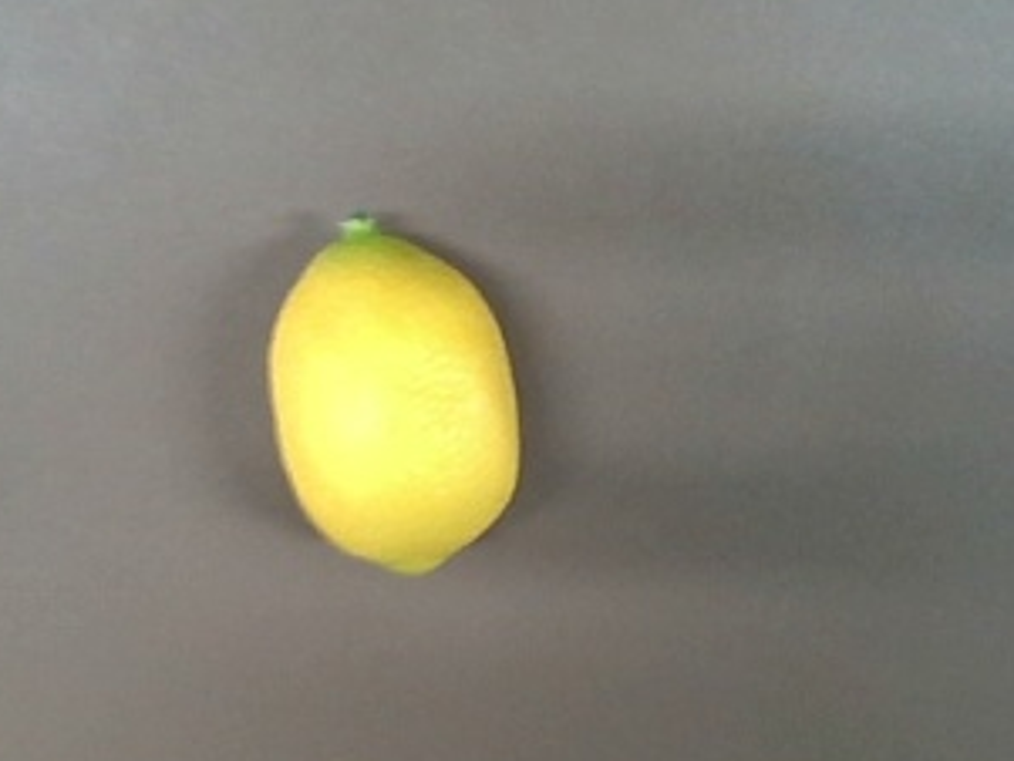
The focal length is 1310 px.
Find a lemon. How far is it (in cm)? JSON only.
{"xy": [389, 378], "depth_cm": 31.3}
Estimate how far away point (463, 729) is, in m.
0.398
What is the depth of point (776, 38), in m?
0.346
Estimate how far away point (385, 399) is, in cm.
31.3
